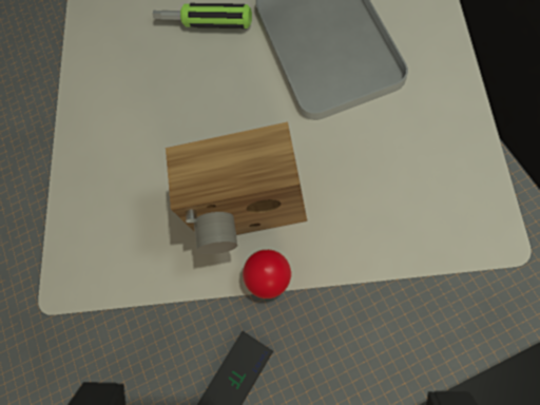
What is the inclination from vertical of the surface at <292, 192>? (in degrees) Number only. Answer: 0
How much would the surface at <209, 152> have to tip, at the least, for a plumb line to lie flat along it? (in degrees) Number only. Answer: 90
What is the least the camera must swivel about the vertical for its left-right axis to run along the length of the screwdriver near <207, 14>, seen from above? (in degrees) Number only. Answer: 8
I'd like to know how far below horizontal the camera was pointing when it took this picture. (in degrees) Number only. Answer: 69
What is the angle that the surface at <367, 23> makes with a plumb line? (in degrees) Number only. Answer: 90
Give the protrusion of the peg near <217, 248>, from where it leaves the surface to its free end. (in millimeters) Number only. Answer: 24
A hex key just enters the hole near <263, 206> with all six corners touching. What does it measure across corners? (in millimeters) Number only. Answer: 27
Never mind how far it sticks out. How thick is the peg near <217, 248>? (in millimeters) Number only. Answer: 32
